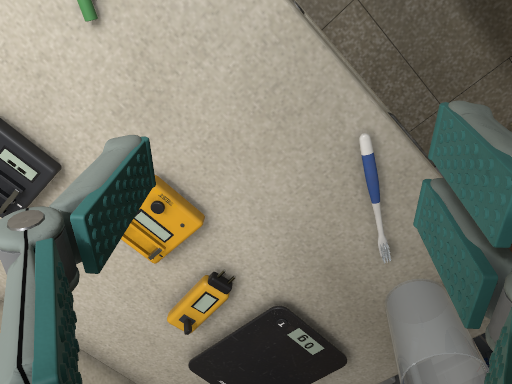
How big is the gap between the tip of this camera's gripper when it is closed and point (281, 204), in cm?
41.7

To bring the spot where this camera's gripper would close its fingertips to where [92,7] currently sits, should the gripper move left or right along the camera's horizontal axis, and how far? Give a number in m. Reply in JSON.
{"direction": "left", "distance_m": 0.176}

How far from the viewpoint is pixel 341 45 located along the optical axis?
1299 mm

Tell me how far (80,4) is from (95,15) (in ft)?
0.054

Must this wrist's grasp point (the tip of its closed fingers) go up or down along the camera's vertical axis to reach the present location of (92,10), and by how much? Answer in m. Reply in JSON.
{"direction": "up", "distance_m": 0.182}

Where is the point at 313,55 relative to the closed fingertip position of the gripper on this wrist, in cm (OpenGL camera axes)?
(5.2, 14.2, -31.8)

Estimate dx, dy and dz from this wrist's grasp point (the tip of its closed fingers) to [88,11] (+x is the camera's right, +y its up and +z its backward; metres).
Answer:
(-0.180, 0.180, -0.297)

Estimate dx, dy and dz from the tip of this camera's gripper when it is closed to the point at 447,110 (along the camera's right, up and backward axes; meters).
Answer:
(0.046, 0.020, 0.010)

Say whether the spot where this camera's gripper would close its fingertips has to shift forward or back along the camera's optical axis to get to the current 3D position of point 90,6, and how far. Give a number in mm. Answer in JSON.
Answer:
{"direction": "forward", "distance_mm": 297}

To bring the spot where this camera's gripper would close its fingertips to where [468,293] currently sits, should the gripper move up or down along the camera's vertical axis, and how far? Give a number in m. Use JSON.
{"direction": "down", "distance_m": 0.029}

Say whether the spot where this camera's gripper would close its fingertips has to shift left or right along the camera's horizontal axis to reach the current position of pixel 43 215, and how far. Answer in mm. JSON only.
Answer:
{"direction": "left", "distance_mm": 57}

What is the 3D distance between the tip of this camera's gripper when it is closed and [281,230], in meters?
0.441

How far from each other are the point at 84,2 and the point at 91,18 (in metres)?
0.016

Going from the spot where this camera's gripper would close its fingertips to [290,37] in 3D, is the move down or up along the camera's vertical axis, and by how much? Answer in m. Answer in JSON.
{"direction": "up", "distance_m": 0.158}

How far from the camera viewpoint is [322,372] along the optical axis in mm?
684

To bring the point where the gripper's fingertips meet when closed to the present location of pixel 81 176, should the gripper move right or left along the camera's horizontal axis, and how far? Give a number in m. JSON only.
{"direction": "left", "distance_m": 0.057}

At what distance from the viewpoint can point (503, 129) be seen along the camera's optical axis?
107mm

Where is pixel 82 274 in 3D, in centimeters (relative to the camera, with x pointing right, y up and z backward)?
(-26.1, -12.4, -63.2)

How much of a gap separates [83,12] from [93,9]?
0.010 meters

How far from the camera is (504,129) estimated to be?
10.7cm
